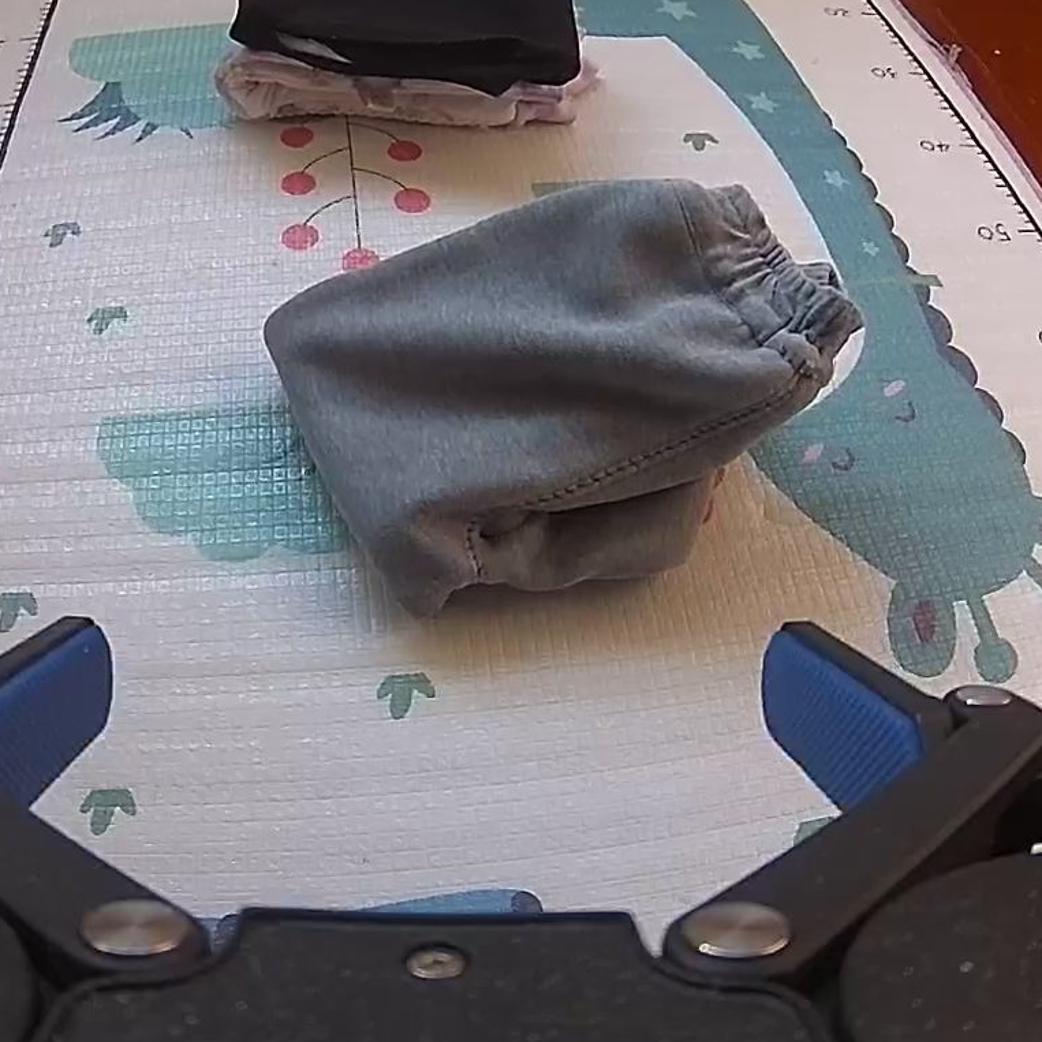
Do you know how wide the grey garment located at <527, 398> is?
10.0 inches
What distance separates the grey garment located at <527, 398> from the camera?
18.5 inches
